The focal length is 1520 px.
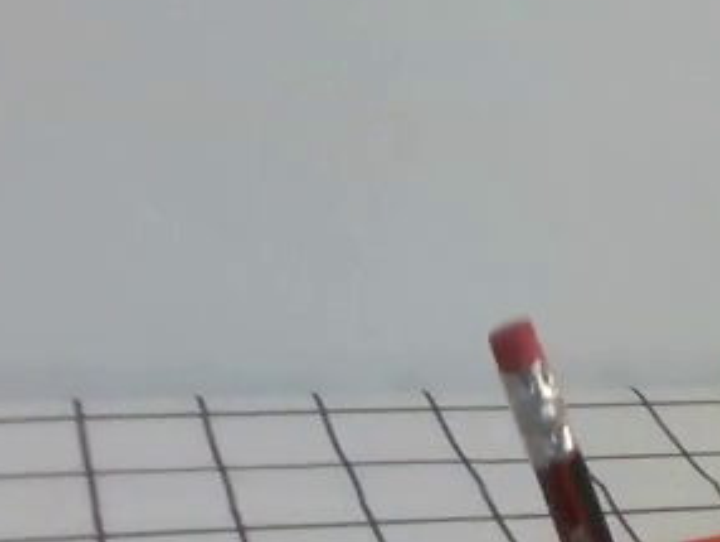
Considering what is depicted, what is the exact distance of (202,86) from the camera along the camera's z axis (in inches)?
21.18

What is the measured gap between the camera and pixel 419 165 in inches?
22.62

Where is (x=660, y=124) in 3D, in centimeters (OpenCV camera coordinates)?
(11.8, -5.7, 59.3)

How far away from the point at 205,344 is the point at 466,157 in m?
0.12

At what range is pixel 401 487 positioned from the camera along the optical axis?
22.14 inches

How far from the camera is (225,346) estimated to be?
591mm

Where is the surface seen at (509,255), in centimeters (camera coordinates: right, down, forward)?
(6.0, -0.6, 60.4)

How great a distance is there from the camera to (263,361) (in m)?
0.60

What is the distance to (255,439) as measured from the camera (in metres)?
0.58

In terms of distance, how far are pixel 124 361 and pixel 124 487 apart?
58mm

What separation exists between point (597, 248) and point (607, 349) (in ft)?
0.16

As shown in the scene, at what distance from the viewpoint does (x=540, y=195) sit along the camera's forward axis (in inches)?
23.42

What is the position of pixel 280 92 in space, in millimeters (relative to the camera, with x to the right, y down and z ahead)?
(-28, -64, 546)

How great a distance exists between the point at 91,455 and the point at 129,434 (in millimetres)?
21

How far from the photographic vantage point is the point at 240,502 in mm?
541

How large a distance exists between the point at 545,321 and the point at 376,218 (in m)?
0.09

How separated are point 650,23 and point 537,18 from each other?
1.81 inches

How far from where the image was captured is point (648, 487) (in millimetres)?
583
